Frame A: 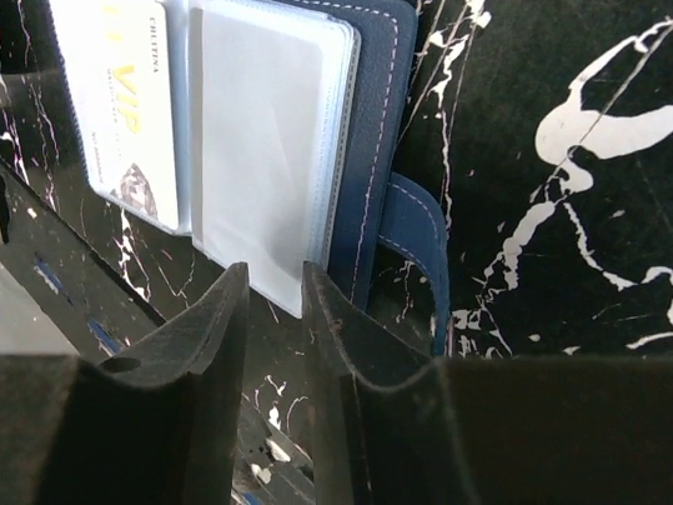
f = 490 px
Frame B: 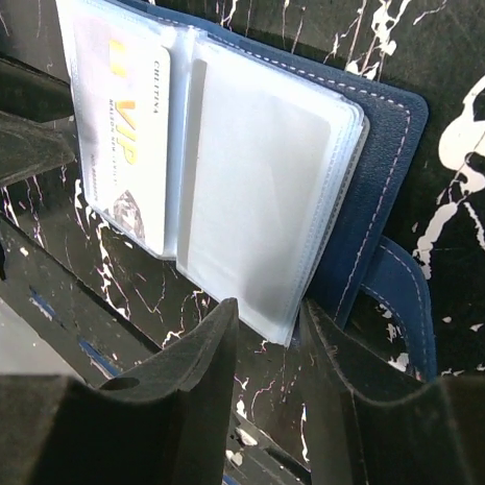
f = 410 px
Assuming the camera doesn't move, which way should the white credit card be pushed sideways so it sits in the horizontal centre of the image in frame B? right
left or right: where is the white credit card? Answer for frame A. left
